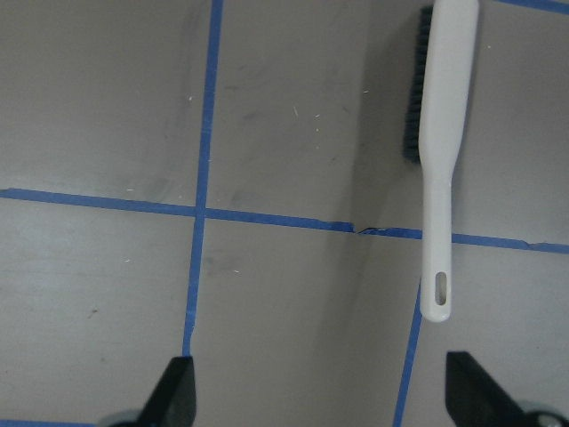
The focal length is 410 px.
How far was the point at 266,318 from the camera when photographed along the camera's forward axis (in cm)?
42.5

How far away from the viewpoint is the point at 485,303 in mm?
448

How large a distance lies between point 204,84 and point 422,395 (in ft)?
1.319

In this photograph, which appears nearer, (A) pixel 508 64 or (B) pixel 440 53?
(B) pixel 440 53

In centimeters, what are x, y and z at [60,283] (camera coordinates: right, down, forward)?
(-21.7, 6.6, 39.7)

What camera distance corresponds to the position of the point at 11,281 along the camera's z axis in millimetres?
392

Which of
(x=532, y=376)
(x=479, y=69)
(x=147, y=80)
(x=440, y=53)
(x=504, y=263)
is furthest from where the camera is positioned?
(x=532, y=376)

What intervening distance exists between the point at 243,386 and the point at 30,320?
0.221 metres

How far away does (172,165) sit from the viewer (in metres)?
0.388

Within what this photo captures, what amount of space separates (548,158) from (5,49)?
20.72 inches

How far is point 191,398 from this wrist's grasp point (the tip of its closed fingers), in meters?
0.049

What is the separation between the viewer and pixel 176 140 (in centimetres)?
38.4

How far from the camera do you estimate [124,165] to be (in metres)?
0.383

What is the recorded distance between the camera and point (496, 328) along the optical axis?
45.5 cm

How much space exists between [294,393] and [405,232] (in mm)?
209

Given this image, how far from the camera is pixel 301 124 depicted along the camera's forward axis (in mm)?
393

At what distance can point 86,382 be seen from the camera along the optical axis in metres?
0.418

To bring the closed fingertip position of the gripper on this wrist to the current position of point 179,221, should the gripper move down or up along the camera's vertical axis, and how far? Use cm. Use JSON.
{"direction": "up", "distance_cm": 5.2}

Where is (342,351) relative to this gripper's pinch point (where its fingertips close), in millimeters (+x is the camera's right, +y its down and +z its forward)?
(49, 88, 281)

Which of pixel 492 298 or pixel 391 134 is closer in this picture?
pixel 391 134

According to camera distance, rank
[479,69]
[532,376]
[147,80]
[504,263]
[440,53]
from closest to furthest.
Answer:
[440,53]
[147,80]
[479,69]
[504,263]
[532,376]

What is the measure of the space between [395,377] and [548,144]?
0.965 ft

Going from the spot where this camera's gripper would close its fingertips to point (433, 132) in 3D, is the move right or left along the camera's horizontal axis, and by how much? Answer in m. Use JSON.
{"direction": "right", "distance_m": 0.114}

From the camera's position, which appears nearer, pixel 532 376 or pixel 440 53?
pixel 440 53

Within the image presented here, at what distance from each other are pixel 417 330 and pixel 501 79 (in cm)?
27.0

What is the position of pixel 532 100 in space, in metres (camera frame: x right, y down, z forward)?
(0.247, -0.115, 0.411)

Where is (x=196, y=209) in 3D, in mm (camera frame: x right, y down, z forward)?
(-85, -5, 398)
